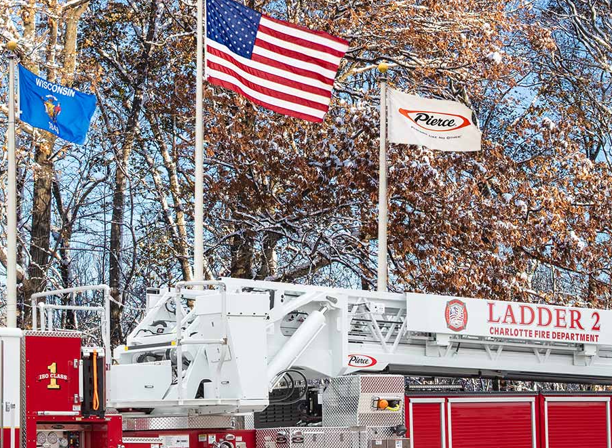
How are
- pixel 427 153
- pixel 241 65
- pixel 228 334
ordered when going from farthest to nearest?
1. pixel 427 153
2. pixel 241 65
3. pixel 228 334

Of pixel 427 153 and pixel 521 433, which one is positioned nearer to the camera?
pixel 521 433

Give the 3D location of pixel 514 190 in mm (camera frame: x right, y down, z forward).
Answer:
(4088, -651, 29866)

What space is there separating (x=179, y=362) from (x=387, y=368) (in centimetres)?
211

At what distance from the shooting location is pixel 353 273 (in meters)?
32.5

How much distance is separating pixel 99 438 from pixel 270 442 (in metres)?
1.75

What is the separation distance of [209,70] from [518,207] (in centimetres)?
1222

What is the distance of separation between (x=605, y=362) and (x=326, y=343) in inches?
160

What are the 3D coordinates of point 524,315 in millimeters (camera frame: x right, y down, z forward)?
(2180, 921, 15211)

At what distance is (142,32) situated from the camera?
107ft

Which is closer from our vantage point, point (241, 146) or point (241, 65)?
point (241, 65)

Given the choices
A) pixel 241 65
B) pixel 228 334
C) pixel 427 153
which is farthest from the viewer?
pixel 427 153

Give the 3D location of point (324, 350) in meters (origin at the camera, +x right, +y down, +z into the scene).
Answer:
(0.17, 1.15, 13.68)

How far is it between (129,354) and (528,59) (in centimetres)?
2467

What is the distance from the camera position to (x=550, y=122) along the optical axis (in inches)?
1268

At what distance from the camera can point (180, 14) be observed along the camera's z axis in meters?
30.9

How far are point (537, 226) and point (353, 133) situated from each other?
13.2ft

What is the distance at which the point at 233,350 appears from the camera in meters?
12.9

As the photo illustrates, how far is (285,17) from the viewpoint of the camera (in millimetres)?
30486

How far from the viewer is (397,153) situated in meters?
29.7

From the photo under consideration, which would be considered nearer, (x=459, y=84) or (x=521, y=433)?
(x=521, y=433)

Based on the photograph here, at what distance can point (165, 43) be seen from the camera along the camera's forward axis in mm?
30863

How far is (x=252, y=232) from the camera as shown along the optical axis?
3117 cm
